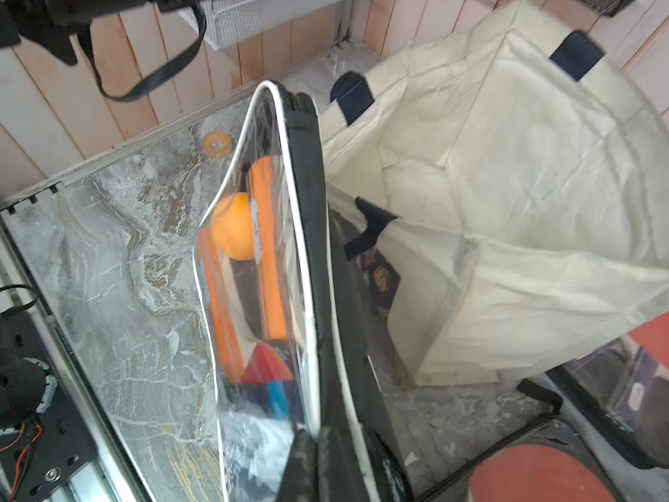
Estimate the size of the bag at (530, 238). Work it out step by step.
Real span ≈ 30.8 cm
Edges: (441, 40), (583, 354)
Span in the image = √((583 - 441)² + (354 - 40)²) = 345 px
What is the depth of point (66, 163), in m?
0.567
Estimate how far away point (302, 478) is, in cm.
6.8
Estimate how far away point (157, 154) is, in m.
0.552
